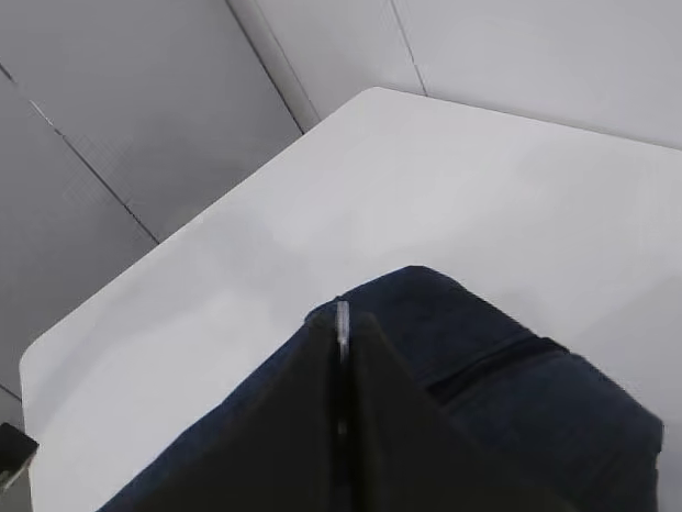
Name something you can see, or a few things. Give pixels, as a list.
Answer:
- bag [520,380]

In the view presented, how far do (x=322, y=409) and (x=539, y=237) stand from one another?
406 mm

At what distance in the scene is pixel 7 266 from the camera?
3.325 feet

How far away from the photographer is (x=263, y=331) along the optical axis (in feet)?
1.73

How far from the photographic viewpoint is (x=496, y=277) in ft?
1.46

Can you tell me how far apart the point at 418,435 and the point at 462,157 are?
535mm

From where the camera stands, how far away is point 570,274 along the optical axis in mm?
413

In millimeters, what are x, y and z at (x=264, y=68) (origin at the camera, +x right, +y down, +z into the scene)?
(-161, -392, 1119)

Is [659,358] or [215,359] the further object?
[215,359]

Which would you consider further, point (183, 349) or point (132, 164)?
point (132, 164)

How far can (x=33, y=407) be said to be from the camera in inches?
24.36

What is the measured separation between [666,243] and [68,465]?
0.55 metres

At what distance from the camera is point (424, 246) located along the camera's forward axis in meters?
0.51

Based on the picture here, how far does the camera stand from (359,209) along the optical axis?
601 millimetres

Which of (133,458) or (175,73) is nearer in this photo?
(133,458)

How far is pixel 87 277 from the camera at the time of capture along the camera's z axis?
1103 mm

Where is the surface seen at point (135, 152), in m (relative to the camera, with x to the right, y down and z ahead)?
(-0.399, -0.202, 1.051)

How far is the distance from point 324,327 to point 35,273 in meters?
1.10
